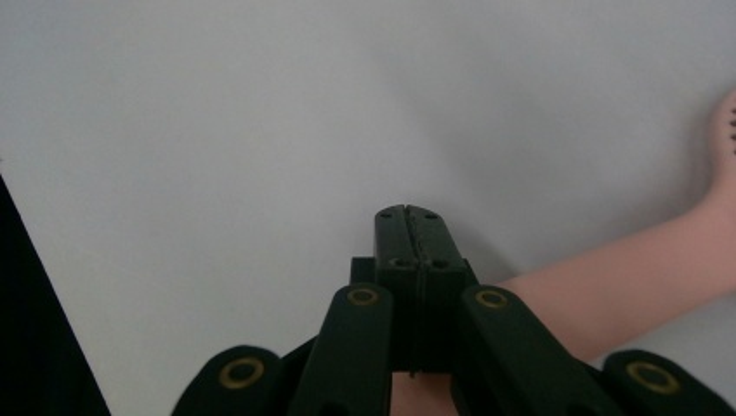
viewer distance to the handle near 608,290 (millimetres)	85
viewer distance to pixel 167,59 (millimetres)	146
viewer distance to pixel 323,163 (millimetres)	129
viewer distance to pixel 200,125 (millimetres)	138
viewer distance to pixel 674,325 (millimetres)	85
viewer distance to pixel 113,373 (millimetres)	124
